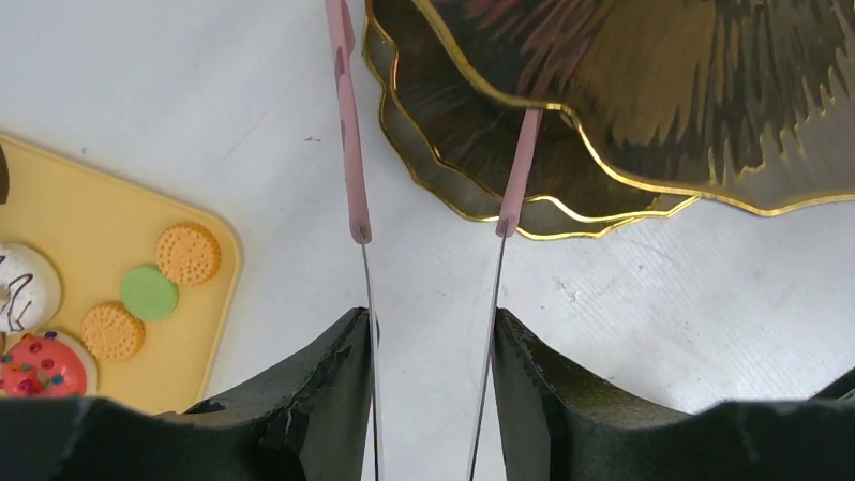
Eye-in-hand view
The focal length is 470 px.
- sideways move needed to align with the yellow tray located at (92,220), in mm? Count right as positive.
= -270
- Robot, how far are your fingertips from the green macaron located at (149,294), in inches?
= 12.2
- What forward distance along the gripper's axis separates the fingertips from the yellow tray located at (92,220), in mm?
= 173
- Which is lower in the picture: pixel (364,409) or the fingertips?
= pixel (364,409)
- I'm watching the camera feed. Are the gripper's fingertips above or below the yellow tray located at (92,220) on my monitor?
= below
